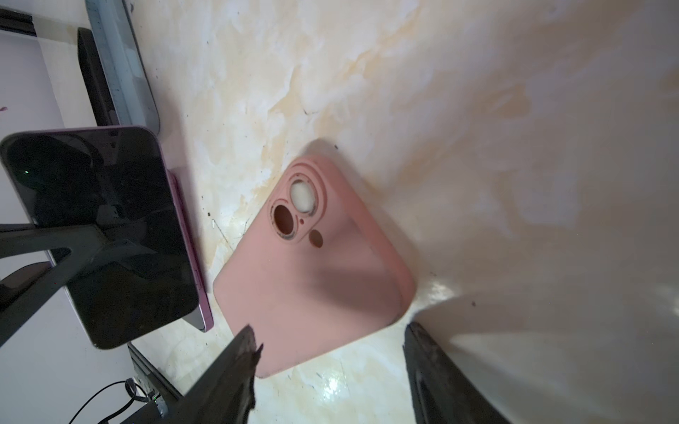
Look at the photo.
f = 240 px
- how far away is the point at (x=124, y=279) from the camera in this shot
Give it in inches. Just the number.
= 6.7
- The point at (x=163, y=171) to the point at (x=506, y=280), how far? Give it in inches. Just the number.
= 7.9
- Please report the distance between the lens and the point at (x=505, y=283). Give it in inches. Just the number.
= 2.8
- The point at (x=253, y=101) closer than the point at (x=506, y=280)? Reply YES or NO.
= NO.
